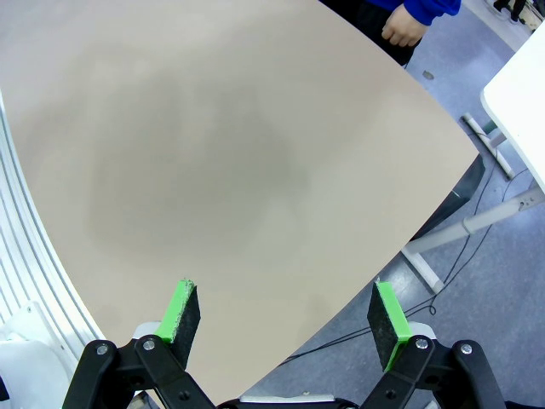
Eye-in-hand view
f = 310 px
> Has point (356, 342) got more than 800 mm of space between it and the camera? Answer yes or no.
yes
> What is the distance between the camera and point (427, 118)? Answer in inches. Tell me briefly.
From the viewpoint of this photo, point (427, 118) is 17.3 in away.
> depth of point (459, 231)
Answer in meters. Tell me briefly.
From where the picture was taken, point (459, 231) is about 0.913 m away.
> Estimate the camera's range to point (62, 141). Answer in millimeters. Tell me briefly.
The camera sees point (62, 141) at a depth of 362 mm.
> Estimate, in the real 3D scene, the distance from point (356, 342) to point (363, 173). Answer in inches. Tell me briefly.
The straight-line distance between point (356, 342) and point (363, 173) is 40.1 in.
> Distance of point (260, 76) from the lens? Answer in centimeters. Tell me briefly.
Relative to the camera, point (260, 76) sits at a depth of 42.3 cm.
